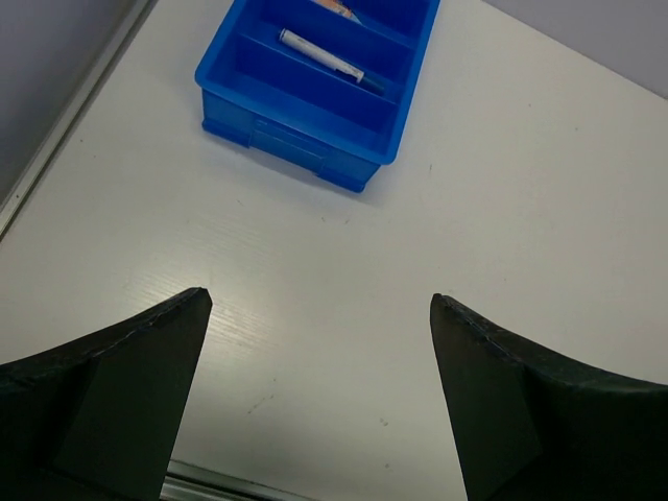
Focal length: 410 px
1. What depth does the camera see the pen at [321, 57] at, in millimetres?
About 486 millimetres
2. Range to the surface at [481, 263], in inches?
About 19.2 inches
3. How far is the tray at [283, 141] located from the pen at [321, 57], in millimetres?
About 143 millimetres
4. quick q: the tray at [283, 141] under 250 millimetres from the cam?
Nope
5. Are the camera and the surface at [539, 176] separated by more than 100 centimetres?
Nope
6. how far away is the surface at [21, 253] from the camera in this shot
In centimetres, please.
About 36.3 centimetres
